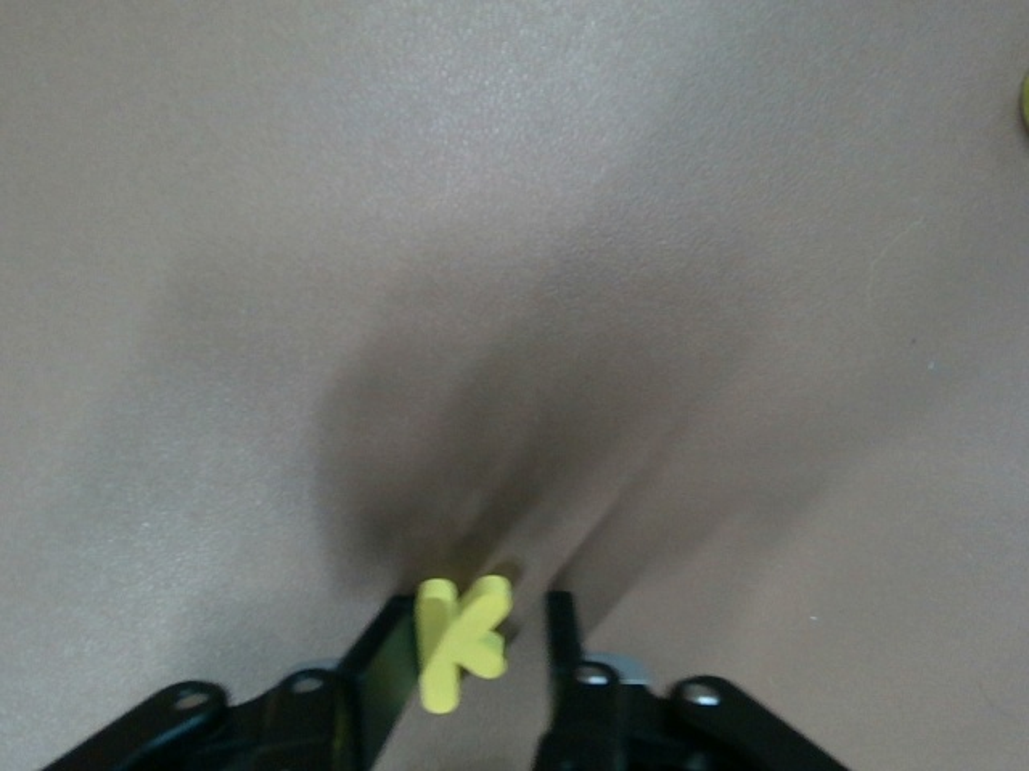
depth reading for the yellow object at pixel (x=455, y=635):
143 millimetres
